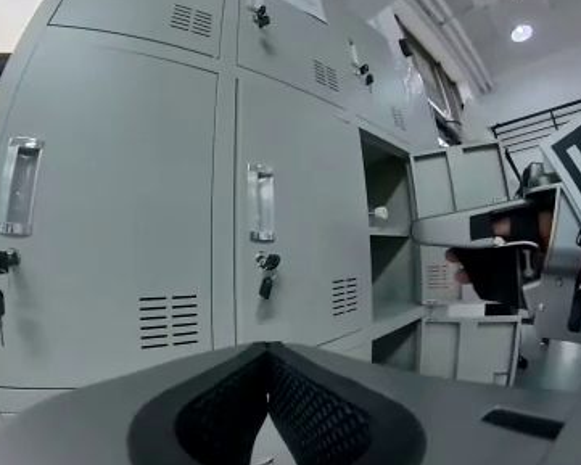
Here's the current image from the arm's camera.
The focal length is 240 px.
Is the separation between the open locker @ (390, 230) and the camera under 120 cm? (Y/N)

Y

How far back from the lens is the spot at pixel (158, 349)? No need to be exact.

24 cm

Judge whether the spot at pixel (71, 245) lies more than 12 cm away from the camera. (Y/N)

Y

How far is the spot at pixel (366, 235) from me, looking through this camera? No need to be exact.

48 cm

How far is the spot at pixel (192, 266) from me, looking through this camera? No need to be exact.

27 cm

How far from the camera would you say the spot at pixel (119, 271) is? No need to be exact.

22 cm

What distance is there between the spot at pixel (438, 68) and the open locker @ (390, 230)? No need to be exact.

606 cm

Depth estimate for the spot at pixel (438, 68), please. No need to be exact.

441 cm

